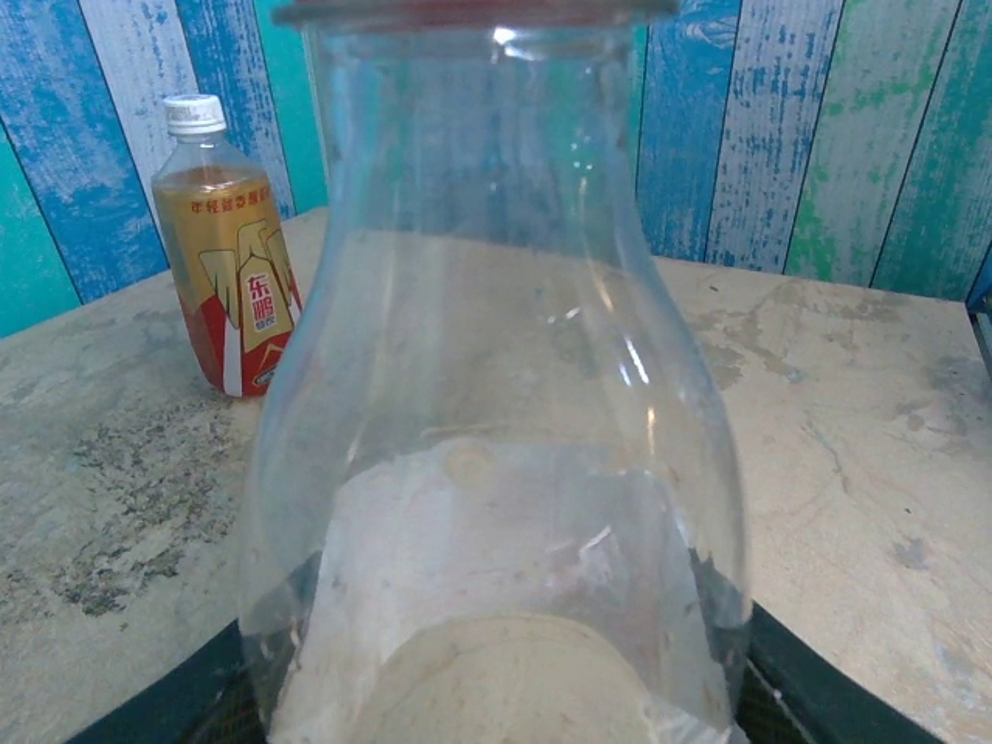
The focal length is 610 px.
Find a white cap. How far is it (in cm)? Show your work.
Location: (191, 115)
Edges: (195, 95), (195, 134)
Size in pixels = 134 - 95 = 39 px
Actual size ≈ 2.1 cm
Depth = focal length · actual size / size in pixels = 610 · 2.1 / 39 = 32.8 cm
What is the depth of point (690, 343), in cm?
45.5
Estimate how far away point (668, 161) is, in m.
0.623
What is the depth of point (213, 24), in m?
0.617
